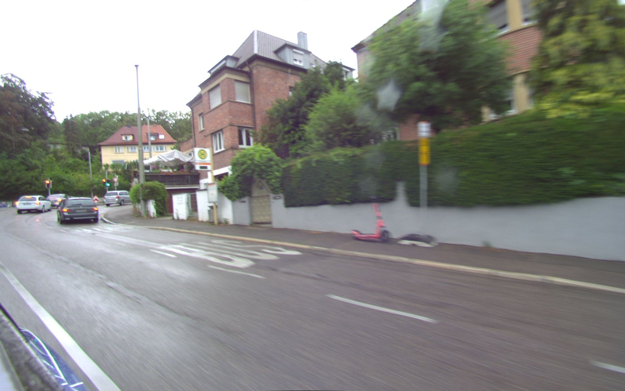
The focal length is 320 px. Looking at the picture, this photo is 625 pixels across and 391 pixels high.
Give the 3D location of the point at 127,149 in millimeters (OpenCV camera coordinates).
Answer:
(-39006, -9364, 70134)

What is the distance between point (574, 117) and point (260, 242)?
8.14m

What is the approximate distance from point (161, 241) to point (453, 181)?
29.8 feet

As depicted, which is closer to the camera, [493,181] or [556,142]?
[556,142]

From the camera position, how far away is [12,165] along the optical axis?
179 ft

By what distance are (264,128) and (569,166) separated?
15786mm

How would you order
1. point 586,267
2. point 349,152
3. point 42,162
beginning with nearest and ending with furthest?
point 586,267
point 349,152
point 42,162

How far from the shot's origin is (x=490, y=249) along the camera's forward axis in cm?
739

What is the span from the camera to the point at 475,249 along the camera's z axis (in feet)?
24.9

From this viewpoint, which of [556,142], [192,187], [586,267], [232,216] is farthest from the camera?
[192,187]

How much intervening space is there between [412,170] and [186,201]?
40.3ft

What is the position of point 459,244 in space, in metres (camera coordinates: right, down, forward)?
(3.71, 1.18, 7.92)

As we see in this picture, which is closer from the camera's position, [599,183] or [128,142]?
[599,183]

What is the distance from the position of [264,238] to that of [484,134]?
673 cm

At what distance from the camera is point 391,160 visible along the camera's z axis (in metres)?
9.02

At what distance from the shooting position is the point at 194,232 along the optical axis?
12.6m

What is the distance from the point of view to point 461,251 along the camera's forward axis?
7.36m

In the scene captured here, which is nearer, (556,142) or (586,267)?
(586,267)

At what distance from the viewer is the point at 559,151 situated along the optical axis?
21.6ft

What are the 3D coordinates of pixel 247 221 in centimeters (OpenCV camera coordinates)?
(-246, 110, 1338)

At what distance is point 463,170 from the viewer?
7.75 metres

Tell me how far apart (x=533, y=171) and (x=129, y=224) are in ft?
60.2

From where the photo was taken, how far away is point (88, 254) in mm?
8226
